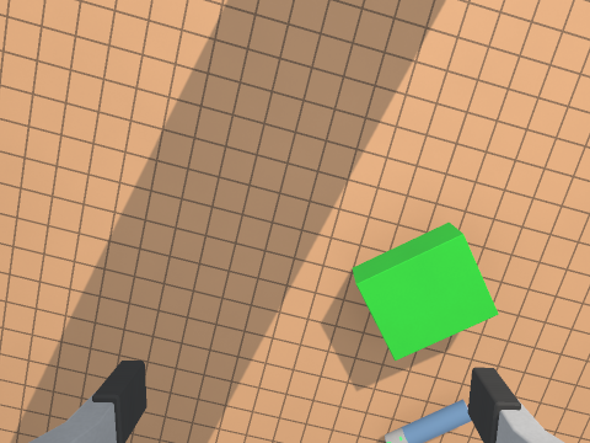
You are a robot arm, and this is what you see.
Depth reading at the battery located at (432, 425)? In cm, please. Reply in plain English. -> The camera depth at the battery located at (432, 425) is 22.3 centimetres.
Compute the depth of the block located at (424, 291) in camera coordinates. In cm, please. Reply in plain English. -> The block located at (424, 291) sits 19.4 centimetres from the camera.
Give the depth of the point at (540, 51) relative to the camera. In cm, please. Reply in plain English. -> As far as I can tell, the point at (540, 51) is 19.0 centimetres from the camera.
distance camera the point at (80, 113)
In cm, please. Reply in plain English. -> The point at (80, 113) sits 20.5 centimetres from the camera.
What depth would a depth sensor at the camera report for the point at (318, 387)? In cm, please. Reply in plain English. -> The point at (318, 387) has a depth from the camera of 23.1 centimetres.
